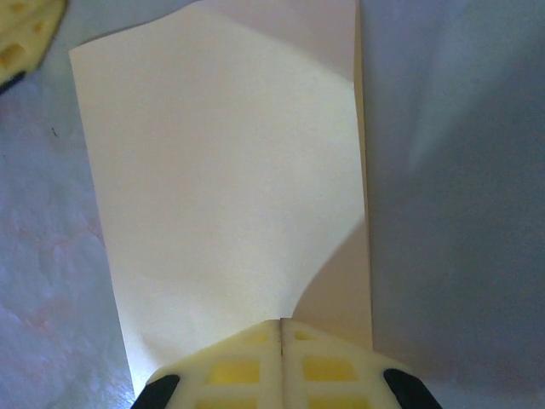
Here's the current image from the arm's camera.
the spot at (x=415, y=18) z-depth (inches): 2.4
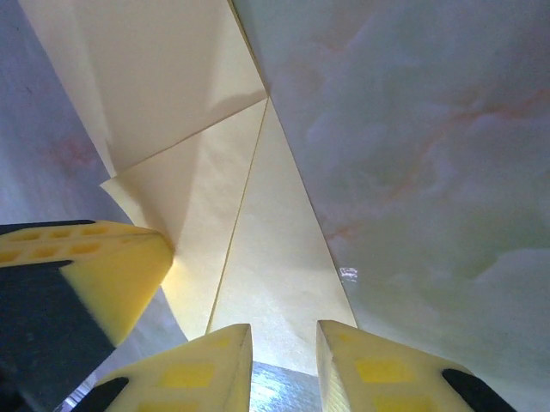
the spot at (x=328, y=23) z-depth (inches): 2.8
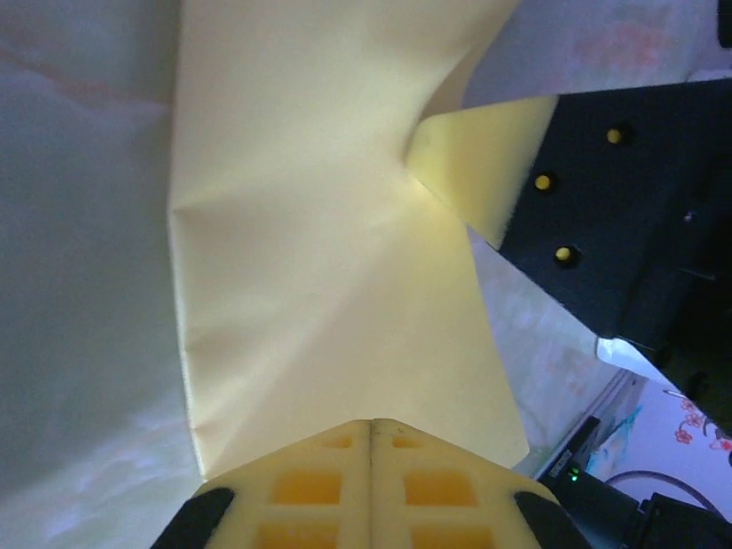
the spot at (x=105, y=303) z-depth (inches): 3.2
